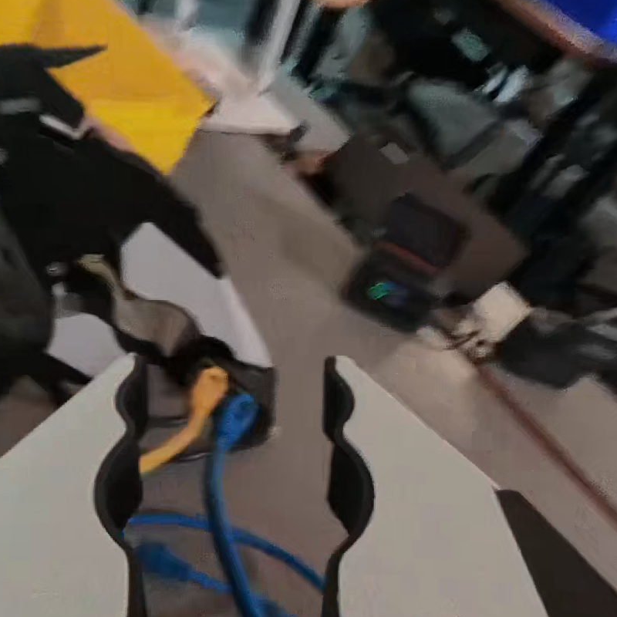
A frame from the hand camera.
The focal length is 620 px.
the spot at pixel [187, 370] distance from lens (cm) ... 27
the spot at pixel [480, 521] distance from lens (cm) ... 9
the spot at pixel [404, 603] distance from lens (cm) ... 7
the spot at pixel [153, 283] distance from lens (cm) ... 24
